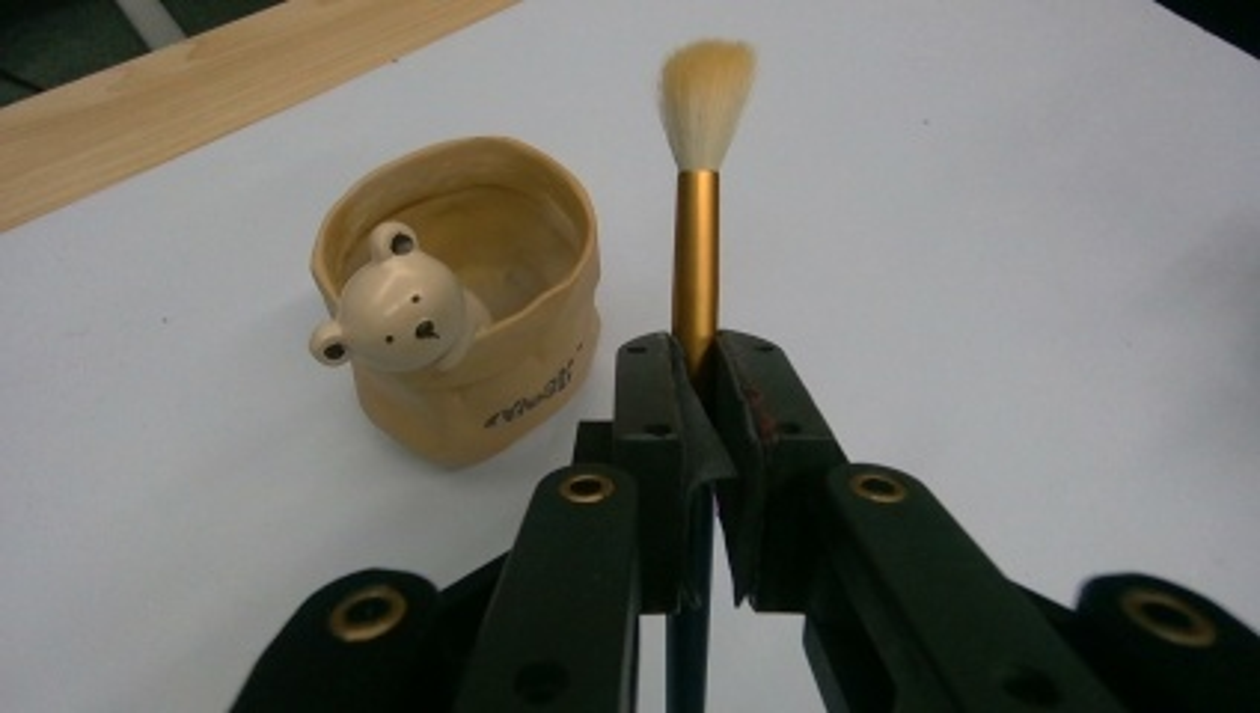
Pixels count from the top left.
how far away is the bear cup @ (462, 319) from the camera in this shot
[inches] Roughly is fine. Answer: 6in
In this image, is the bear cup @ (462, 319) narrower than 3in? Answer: no
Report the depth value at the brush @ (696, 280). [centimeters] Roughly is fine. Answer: 11cm
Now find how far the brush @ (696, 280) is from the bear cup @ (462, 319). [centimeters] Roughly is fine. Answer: 6cm
